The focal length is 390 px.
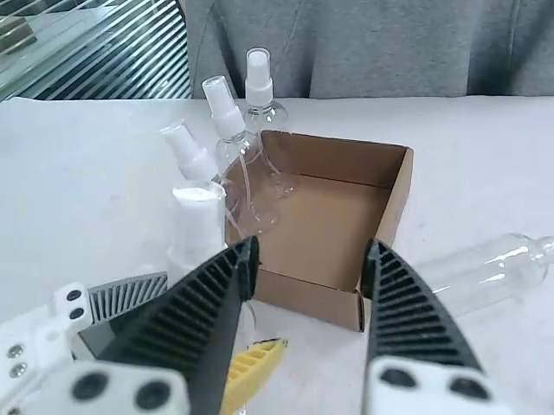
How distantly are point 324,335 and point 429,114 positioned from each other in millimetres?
327

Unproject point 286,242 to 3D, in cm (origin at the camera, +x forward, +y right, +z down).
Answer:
(36.5, 0.3, 3.3)

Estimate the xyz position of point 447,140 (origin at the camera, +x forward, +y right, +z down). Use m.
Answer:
(0.446, 0.187, -0.077)

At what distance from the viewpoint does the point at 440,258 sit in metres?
0.33

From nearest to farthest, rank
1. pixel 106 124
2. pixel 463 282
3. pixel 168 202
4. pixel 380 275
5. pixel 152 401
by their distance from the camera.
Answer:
pixel 152 401 < pixel 380 275 < pixel 463 282 < pixel 168 202 < pixel 106 124

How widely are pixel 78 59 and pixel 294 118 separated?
745 millimetres

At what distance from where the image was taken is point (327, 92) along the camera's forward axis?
509mm

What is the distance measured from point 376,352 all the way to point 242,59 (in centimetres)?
49.4

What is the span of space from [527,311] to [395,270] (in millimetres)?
227

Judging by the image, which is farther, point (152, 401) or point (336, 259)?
point (336, 259)

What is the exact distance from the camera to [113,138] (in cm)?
57.6

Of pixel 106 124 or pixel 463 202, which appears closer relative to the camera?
pixel 463 202

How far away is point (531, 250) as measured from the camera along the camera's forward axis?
1.047 ft

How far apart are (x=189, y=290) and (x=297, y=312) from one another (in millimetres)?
221

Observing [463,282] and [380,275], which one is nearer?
[380,275]

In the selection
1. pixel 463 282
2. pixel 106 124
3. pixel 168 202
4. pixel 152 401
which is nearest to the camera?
pixel 152 401

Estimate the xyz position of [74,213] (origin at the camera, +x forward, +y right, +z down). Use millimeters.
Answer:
(457, -244, 6)

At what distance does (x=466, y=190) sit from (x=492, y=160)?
0.06 metres

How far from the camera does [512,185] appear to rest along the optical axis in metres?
0.38

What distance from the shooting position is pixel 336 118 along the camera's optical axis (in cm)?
51.6

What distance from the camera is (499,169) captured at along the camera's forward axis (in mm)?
397

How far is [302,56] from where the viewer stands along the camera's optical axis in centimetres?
48.8

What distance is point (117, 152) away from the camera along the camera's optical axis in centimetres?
54.5
